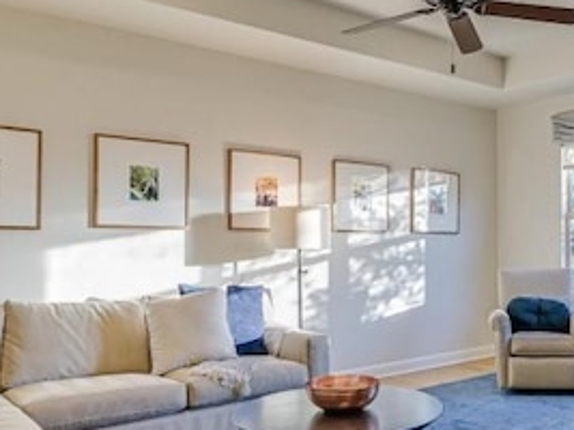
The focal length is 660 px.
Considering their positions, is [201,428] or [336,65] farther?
[336,65]

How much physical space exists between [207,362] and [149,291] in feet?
3.16

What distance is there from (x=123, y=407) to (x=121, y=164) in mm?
1727

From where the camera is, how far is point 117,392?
3.45 metres

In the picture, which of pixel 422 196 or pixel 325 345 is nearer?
pixel 325 345

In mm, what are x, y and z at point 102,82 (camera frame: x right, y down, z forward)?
(-1097, -818, 4567)

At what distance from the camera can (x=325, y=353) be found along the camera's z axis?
3.98 meters

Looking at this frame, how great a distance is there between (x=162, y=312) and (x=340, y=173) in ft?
6.63

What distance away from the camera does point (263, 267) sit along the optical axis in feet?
16.6

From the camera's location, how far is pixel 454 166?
20.0 feet

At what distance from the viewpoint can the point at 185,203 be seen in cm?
480

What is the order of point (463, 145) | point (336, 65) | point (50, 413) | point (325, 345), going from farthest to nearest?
point (463, 145)
point (336, 65)
point (325, 345)
point (50, 413)

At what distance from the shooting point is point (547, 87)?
18.0ft

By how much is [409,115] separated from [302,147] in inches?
46.5

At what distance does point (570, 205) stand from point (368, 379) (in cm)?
362

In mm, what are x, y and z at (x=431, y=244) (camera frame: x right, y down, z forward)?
(1337, 269, 5948)

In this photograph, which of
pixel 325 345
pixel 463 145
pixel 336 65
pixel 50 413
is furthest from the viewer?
pixel 463 145

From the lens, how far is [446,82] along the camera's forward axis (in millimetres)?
5498

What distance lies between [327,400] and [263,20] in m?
2.61

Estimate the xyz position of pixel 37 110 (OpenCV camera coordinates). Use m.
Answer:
(-1.40, -0.60, 4.38)

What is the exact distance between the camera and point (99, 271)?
4.51 metres

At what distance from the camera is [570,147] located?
225 inches
